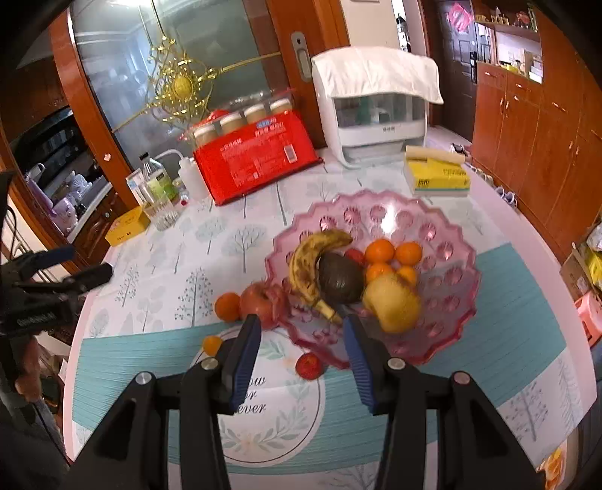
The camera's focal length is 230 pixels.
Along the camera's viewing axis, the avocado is 28.4 cm out.
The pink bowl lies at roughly 25.6 cm from the camera.
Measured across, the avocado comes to 5.8 cm.
